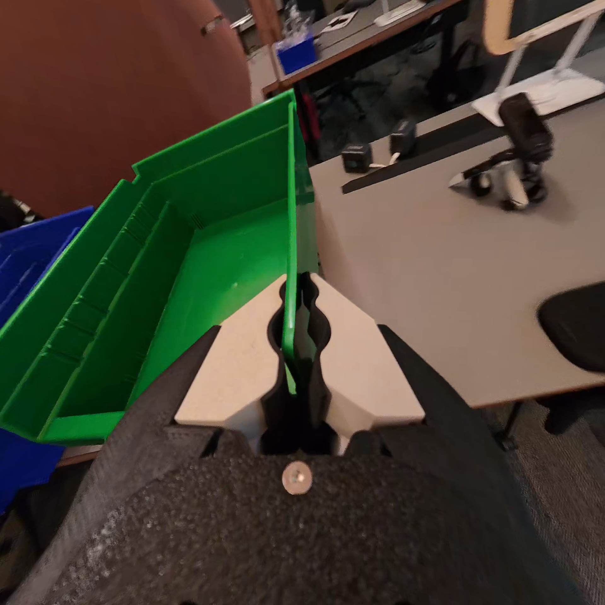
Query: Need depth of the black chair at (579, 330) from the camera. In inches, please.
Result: 14.3
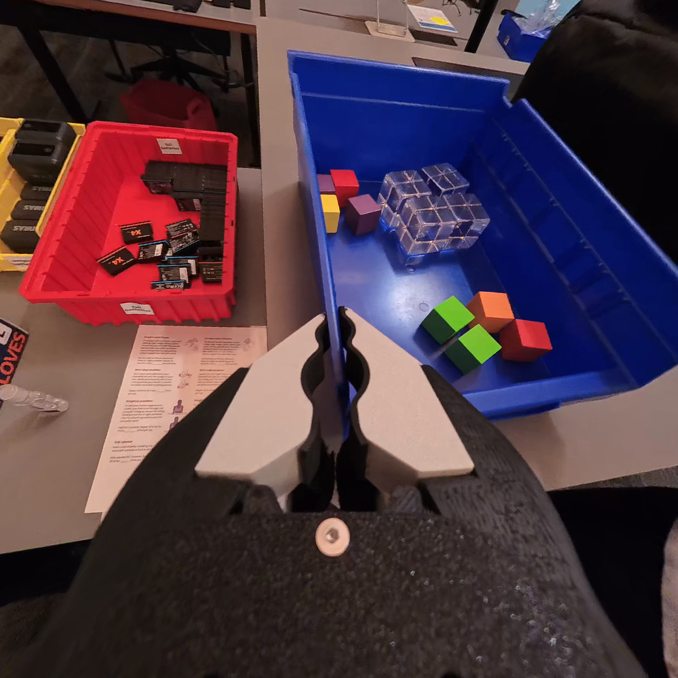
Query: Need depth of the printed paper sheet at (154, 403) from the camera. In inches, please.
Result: 17.3
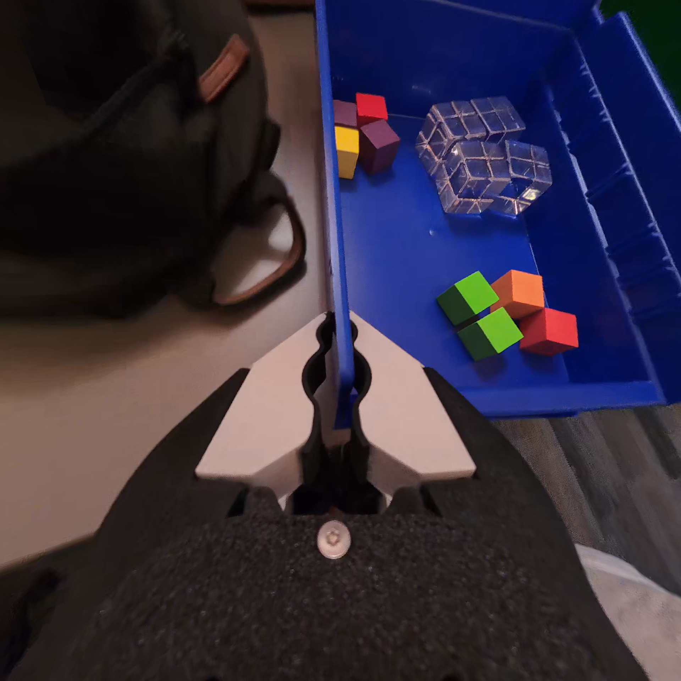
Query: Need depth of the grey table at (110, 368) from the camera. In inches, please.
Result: 6.8
